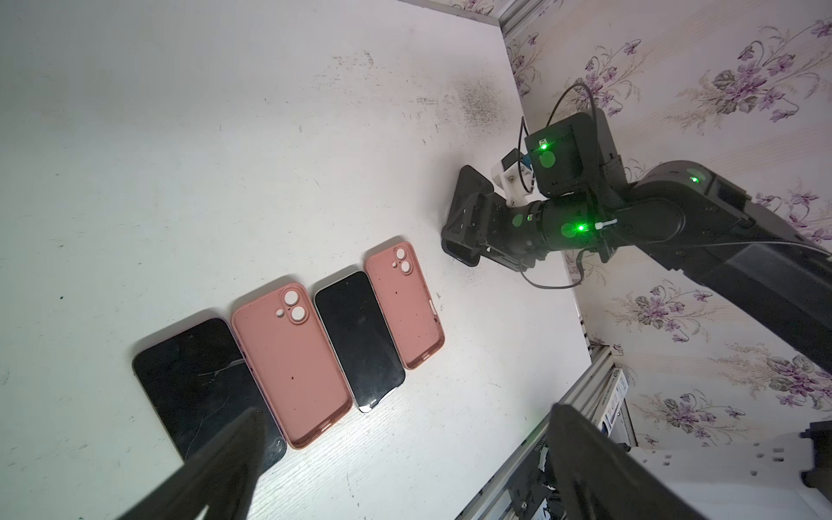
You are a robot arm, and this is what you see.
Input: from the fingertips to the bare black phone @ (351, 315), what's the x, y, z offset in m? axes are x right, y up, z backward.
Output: (-0.071, -0.014, -0.250)
